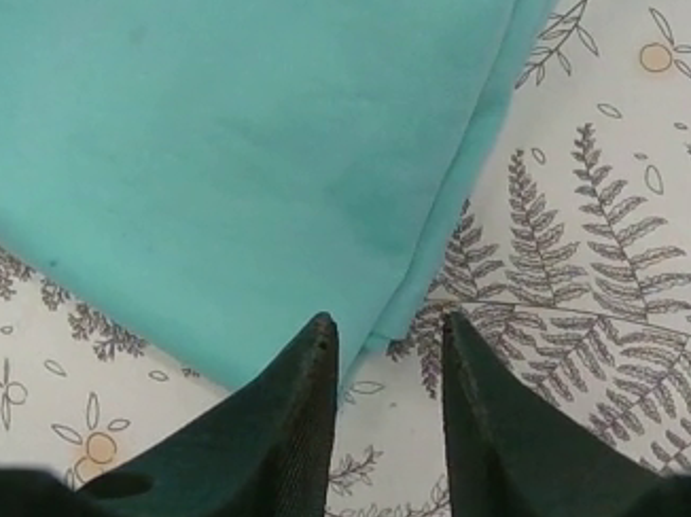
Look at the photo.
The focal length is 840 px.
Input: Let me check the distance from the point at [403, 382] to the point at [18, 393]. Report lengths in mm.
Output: About 118mm.
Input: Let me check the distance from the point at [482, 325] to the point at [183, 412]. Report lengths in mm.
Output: About 91mm.
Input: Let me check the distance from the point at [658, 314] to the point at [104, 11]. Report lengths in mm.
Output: About 170mm.
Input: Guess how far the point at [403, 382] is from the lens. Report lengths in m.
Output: About 0.236m.
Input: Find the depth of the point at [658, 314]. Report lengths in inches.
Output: About 8.7in.
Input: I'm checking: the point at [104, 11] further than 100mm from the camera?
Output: Yes.
